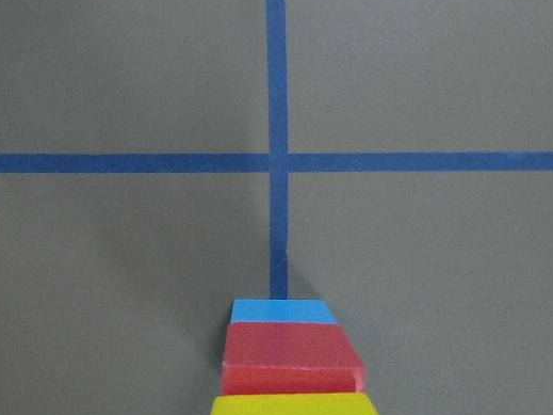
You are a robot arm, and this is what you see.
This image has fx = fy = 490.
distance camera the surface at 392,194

The distance between the lens and the surface at 392,194 is 27 centimeters.

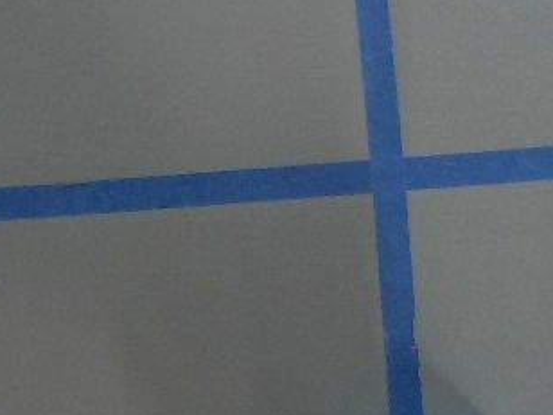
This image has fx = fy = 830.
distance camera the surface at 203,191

The distance between the lens and the surface at 203,191 is 25 centimeters.

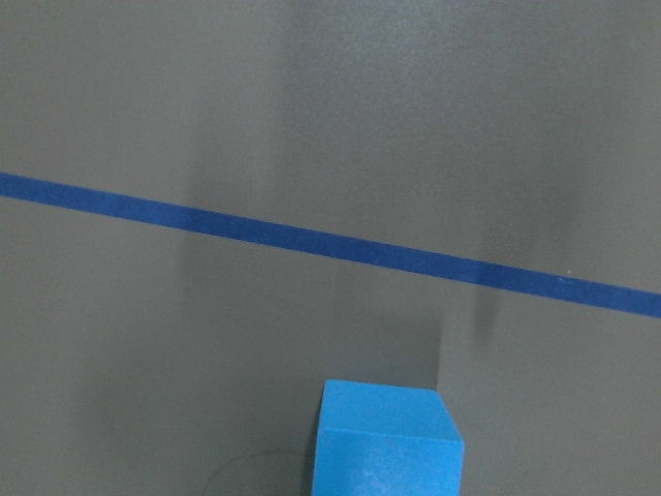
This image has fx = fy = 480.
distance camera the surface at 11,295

The distance between the lens and the surface at 11,295 is 21 centimeters.

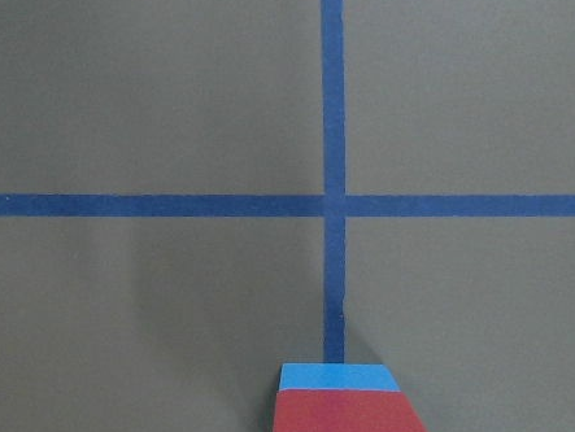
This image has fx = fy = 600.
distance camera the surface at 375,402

The distance between the lens and the surface at 375,402 is 22 centimeters.

